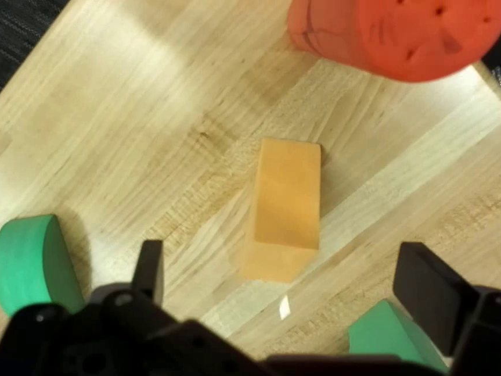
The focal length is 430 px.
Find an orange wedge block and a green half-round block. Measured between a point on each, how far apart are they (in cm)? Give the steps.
Orange wedge block: pixel (287, 198), depth: about 25.3 cm
Green half-round block: pixel (25, 262), depth: about 27.6 cm
Difference in the image plane: about 17.0 cm
Depth difference = 27.6 - 25.3 = 2.3 cm
Total distance = sqrt(difference in the image plane^2 + depth difference^2) = sqrt(17.0^2 + 2.3^2) = 17.2 cm
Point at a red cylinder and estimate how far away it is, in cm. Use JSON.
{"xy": [353, 35], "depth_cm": 11.3}
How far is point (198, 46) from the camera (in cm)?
25.8
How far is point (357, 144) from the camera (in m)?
0.27
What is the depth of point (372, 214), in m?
0.29
